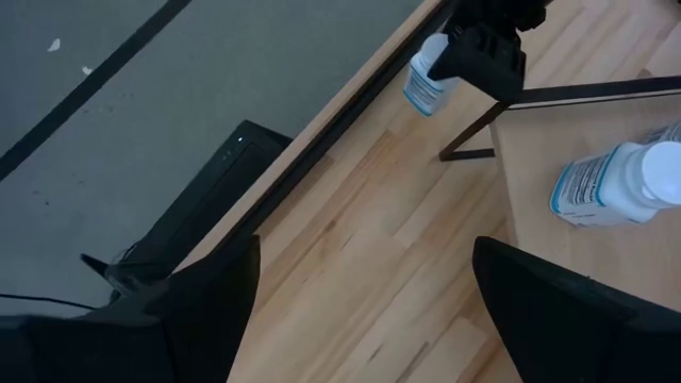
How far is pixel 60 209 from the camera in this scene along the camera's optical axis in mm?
1247

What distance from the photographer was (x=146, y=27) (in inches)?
53.77

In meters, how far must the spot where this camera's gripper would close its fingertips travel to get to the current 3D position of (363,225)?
0.32

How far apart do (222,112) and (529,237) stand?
4.111 ft

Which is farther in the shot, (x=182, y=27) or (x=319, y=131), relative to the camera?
(x=182, y=27)

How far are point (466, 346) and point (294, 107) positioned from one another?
1101mm

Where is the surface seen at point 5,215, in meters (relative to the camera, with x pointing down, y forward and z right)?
(0.075, 1.238, -1.224)

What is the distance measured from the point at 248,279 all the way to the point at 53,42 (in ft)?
5.87

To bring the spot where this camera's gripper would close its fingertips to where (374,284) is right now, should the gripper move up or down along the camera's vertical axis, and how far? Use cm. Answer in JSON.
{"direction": "down", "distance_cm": 8.8}

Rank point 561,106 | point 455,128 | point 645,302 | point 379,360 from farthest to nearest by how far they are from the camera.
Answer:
point 455,128 → point 379,360 → point 561,106 → point 645,302

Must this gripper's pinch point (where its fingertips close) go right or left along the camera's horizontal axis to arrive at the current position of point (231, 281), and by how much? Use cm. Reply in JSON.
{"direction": "left", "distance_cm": 3.7}

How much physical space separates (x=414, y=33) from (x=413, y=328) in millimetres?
372

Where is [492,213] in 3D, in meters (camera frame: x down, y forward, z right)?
(0.023, 0.429, 0.186)

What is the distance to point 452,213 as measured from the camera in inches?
16.87

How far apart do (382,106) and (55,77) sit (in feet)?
4.91

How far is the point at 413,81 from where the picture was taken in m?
0.37

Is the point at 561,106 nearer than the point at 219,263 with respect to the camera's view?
No

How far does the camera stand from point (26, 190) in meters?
1.25

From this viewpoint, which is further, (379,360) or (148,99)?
(148,99)

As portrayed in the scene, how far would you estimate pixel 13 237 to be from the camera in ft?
4.03

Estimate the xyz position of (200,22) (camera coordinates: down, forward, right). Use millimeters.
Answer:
(-692, 1373, -573)

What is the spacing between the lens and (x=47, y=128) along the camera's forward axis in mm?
1290

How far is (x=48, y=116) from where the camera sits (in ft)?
4.26

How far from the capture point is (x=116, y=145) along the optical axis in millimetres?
1286

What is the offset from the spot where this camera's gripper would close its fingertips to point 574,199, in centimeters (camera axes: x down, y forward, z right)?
(-1.6, 13.9, 15.8)

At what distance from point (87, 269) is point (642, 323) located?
1.53 meters

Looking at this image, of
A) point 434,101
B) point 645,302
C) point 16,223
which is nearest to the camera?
point 645,302
